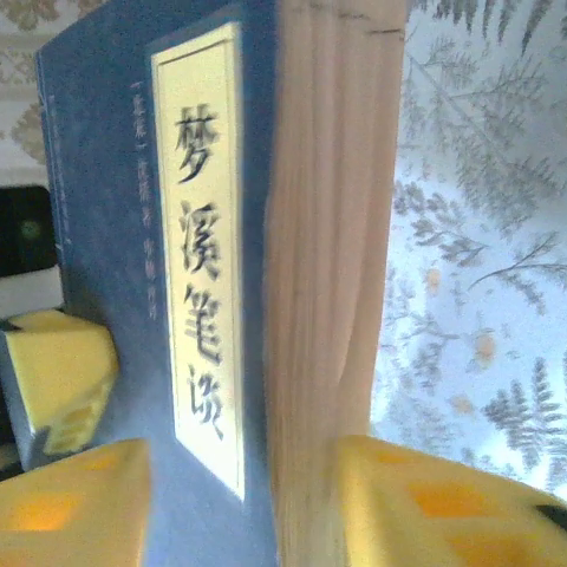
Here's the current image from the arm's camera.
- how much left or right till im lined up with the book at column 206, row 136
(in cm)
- 0.7 cm to the left, more or less.
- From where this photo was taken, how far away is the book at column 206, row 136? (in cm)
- Estimated at 8.8 cm.
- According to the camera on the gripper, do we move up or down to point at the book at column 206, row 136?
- Looks like up.
